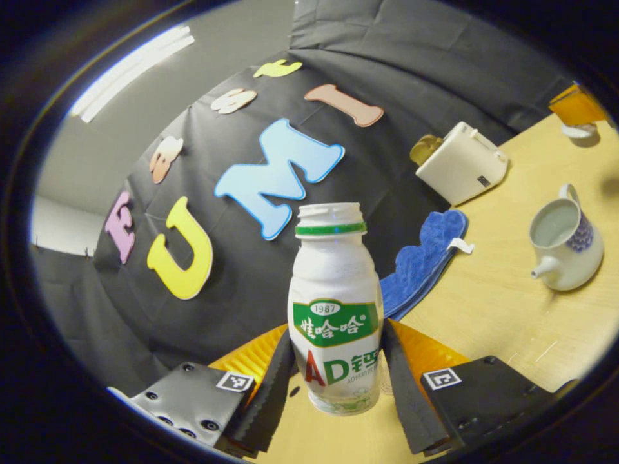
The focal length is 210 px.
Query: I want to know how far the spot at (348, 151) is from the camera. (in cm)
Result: about 61.0 centimetres
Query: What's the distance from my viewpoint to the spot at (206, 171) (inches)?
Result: about 26.9 inches
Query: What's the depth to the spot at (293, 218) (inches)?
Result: about 23.8 inches
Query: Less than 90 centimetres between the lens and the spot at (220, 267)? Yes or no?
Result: yes
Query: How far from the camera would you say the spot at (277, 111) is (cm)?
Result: about 67.8 centimetres
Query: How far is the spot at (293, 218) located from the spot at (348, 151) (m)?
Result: about 0.302 metres
